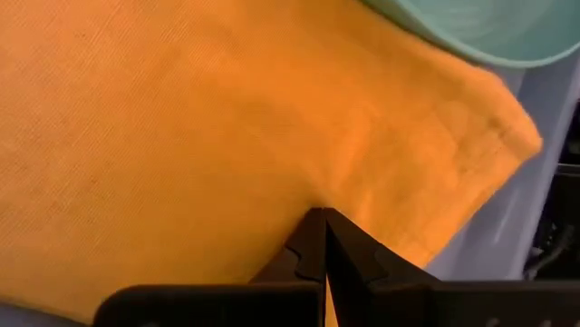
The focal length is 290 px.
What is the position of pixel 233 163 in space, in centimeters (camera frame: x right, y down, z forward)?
(-1.8, -0.1, 9.1)

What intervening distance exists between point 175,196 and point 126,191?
1.3 cm

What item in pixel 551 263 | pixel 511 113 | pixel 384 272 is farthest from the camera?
pixel 551 263

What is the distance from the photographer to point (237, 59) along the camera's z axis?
3.43 inches

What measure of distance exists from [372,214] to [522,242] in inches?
4.39

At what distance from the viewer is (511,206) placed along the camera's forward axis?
15.9cm

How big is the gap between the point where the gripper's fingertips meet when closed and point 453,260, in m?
0.090

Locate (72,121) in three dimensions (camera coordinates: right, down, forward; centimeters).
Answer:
(-5.7, -1.2, 7.5)

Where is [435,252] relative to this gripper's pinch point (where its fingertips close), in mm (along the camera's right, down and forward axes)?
(44, 13, 0)

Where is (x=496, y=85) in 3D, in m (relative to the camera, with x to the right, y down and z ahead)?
(0.071, -0.028, 0.102)

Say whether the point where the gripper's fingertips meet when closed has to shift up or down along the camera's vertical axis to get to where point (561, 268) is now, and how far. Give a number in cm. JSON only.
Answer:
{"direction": "down", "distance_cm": 3.8}

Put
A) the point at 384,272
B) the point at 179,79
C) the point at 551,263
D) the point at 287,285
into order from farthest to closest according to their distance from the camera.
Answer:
the point at 551,263 → the point at 179,79 → the point at 384,272 → the point at 287,285

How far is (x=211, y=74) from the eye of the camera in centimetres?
8.5

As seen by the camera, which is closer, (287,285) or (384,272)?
(287,285)

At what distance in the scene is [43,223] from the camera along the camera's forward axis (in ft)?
0.244

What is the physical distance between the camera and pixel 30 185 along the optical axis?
73 mm

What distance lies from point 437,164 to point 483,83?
0.032 metres

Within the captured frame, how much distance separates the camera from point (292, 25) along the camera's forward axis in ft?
0.300

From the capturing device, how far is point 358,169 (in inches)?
4.12

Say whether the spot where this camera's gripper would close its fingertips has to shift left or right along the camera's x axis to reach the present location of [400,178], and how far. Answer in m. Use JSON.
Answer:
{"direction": "right", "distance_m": 0.029}

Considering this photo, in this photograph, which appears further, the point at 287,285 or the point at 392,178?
the point at 392,178

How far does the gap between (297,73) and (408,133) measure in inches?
1.79

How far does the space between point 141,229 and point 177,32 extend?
56mm

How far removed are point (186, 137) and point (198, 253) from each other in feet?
0.121

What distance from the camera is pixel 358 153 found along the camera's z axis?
4.09 inches

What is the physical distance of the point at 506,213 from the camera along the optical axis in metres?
0.159

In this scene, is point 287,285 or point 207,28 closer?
point 287,285
